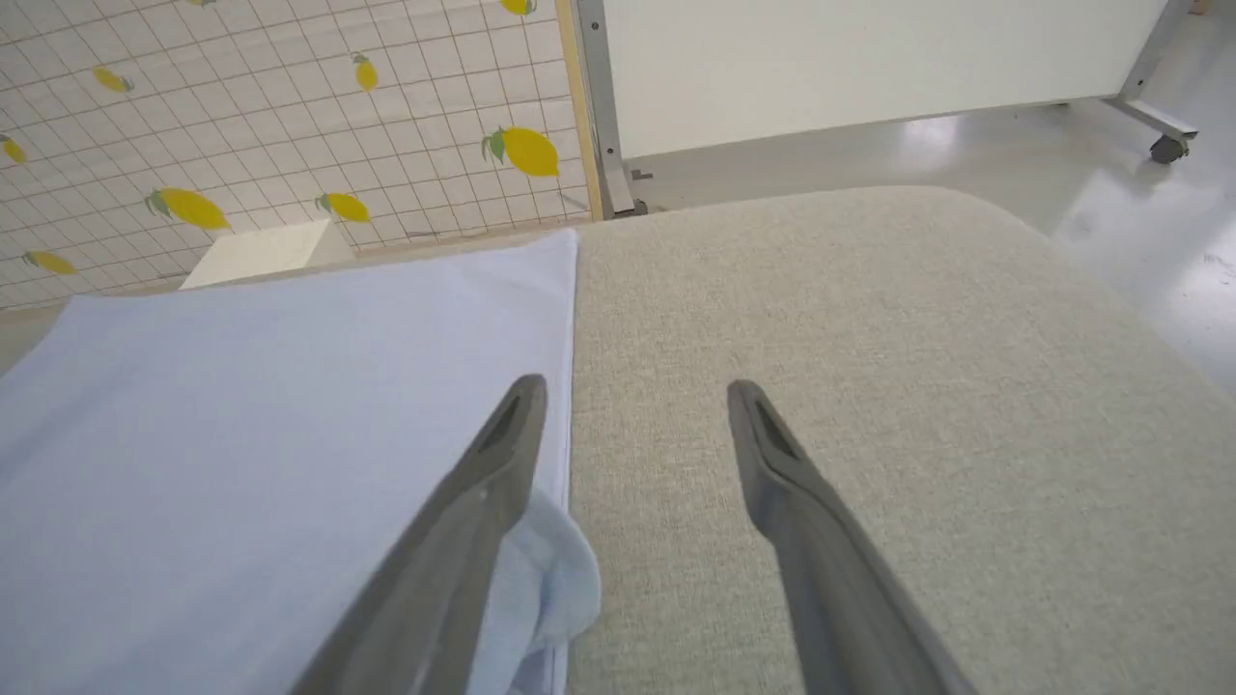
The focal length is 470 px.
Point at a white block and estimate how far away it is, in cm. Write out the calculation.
Location: (264, 252)
Endpoints: (198, 263), (344, 238)
Apparent span = √((344 − 198)² + (263 − 238)²) = 148 px
Physical span ≈ 24.8 cm
Distance from the camera = focal length × physical span / apparent span = 470 × 24.8 / 148 = 78.8 cm
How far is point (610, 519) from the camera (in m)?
0.19
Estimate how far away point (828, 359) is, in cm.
23.8
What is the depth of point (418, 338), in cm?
27.3
